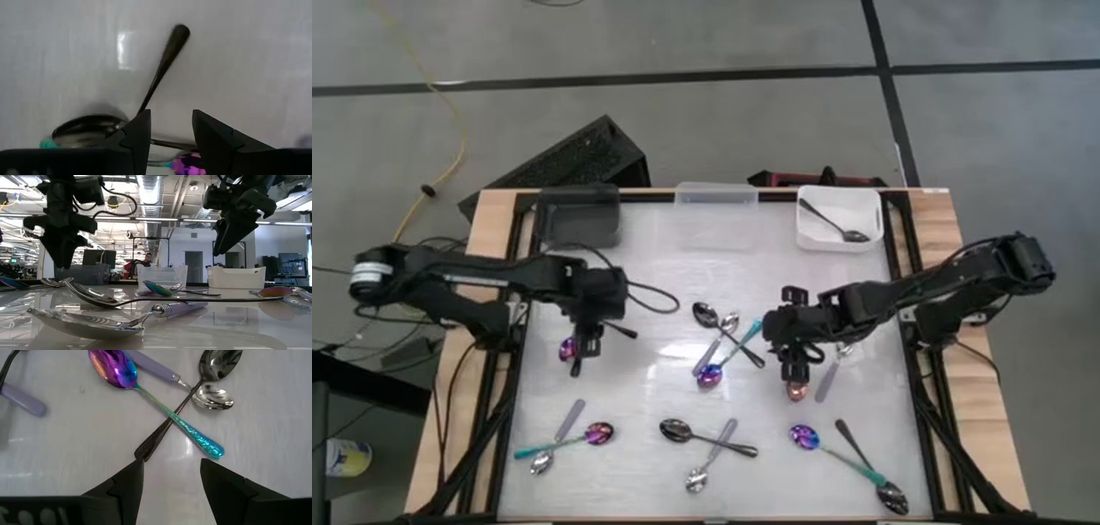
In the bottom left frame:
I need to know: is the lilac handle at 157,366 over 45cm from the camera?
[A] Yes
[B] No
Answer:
B
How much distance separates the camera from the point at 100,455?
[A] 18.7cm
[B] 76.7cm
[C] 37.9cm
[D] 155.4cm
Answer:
A
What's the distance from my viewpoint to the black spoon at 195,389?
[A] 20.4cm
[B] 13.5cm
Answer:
A
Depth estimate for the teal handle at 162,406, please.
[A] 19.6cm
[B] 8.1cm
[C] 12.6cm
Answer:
A
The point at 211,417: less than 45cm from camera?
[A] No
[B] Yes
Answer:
B
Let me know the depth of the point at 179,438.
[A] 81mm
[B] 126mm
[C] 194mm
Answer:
C
